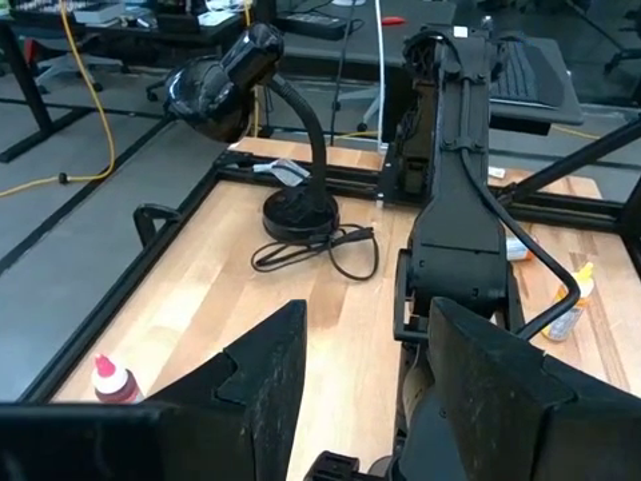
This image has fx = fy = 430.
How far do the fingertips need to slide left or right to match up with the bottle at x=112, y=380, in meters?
left: 0.213
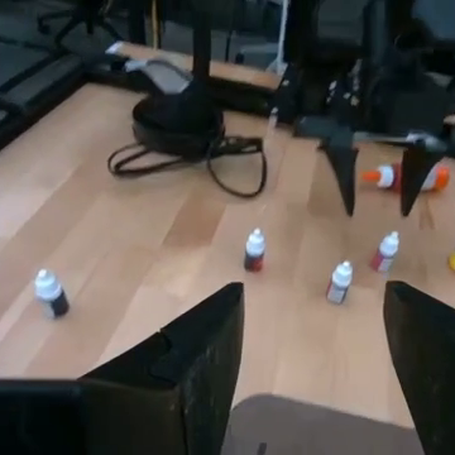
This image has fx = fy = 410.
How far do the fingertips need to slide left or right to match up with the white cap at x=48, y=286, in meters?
left: 0.192
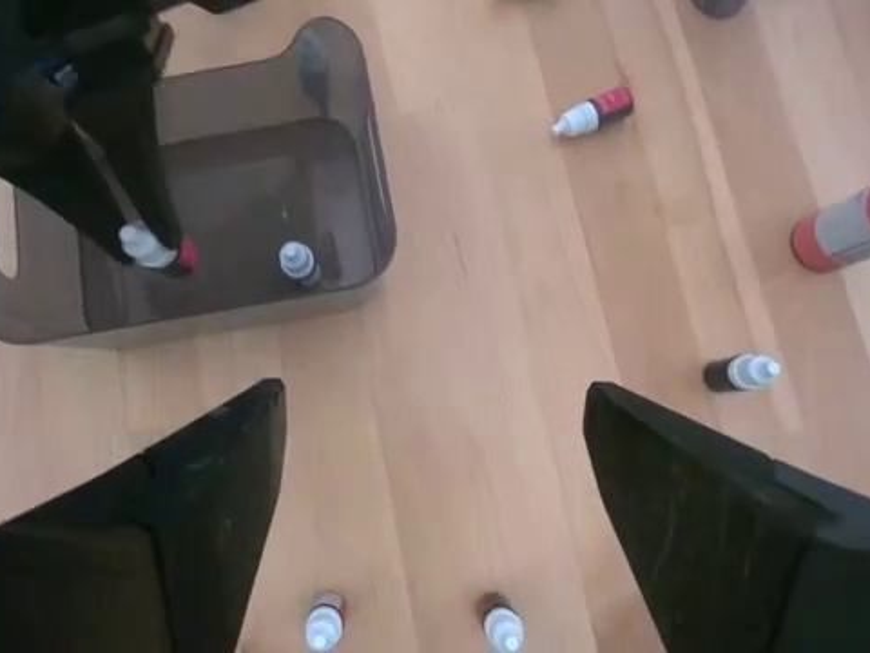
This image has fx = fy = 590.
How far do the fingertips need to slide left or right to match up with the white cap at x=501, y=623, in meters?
right: 0.046
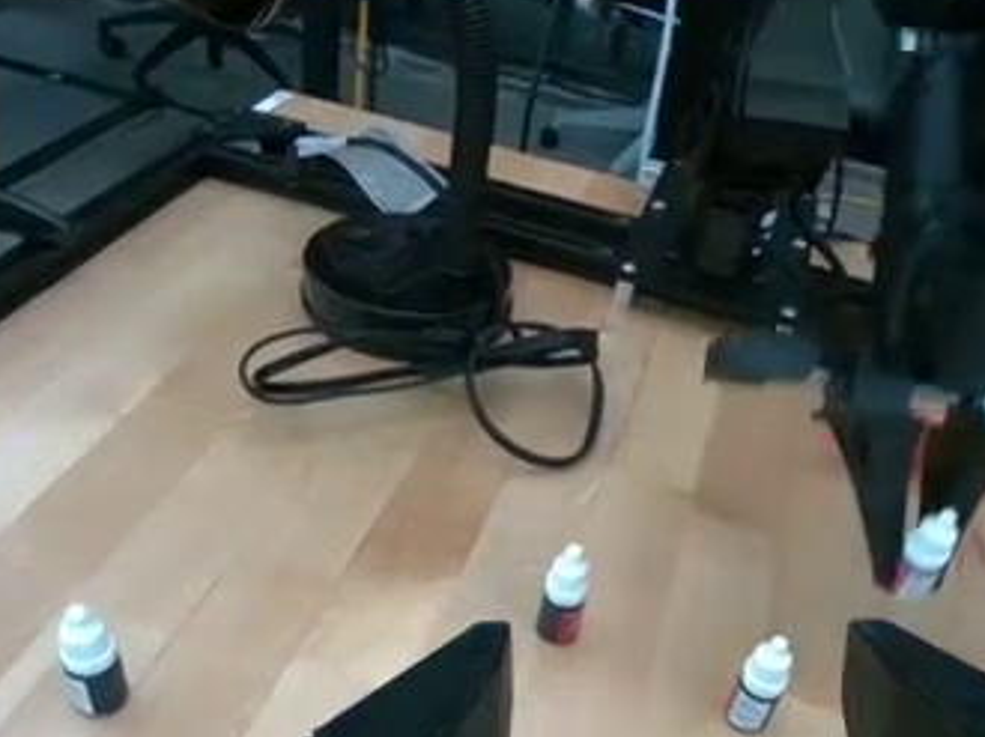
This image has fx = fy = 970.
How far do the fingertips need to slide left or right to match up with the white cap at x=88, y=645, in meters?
left: 0.178
